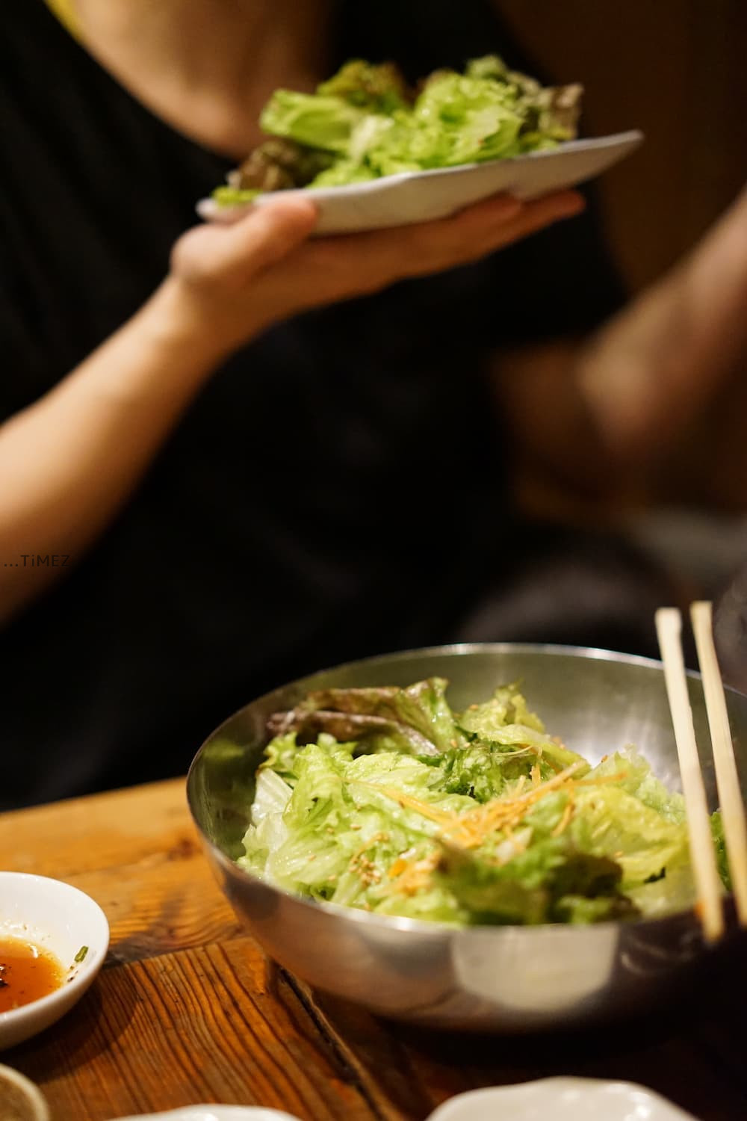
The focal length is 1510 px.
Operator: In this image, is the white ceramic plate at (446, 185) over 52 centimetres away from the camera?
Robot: yes
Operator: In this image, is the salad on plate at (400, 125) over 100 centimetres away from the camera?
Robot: no
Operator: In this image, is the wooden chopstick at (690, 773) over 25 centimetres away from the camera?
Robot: yes
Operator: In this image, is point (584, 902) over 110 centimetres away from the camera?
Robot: no
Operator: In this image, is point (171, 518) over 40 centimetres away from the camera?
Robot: yes
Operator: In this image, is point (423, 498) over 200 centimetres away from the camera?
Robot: no
